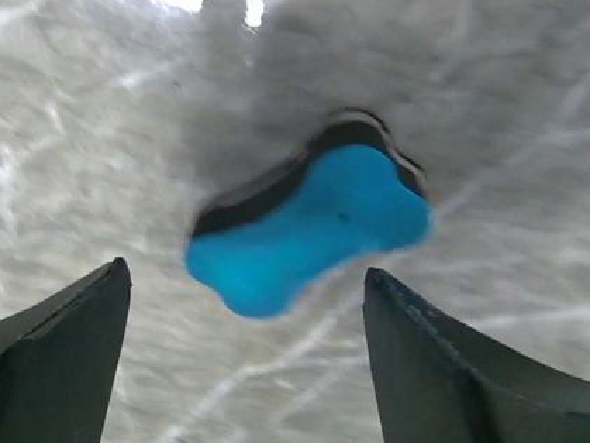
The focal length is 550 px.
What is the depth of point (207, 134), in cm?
16.1
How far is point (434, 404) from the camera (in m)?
0.087
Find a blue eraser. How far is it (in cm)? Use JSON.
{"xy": [345, 201], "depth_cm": 14.4}
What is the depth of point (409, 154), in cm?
15.6
